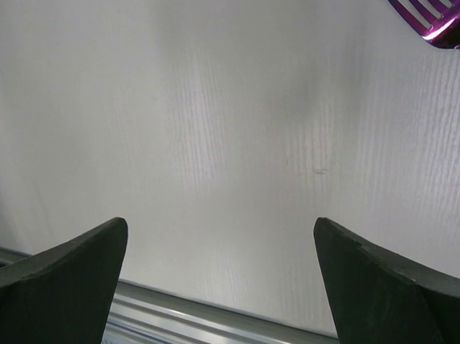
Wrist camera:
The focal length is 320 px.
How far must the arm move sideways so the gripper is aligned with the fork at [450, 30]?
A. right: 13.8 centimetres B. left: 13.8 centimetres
A
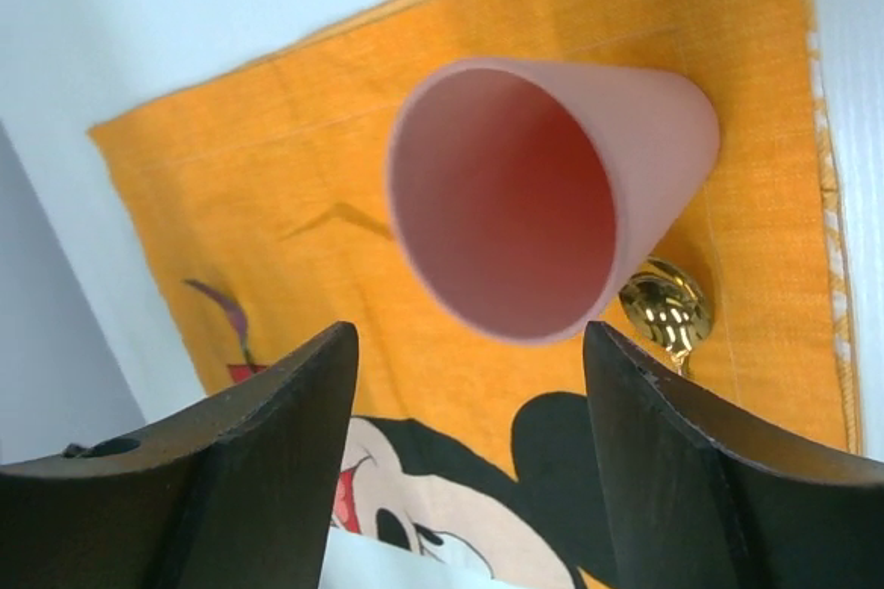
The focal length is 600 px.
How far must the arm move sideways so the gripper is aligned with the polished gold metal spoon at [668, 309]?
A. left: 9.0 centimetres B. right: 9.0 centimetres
B
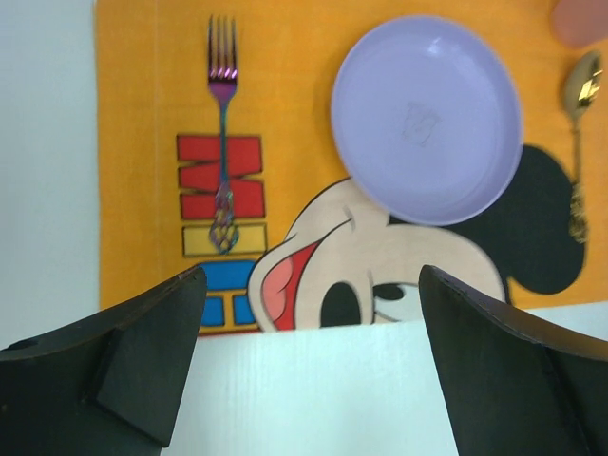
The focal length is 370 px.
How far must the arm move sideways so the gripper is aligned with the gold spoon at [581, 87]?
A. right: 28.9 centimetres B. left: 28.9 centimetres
A
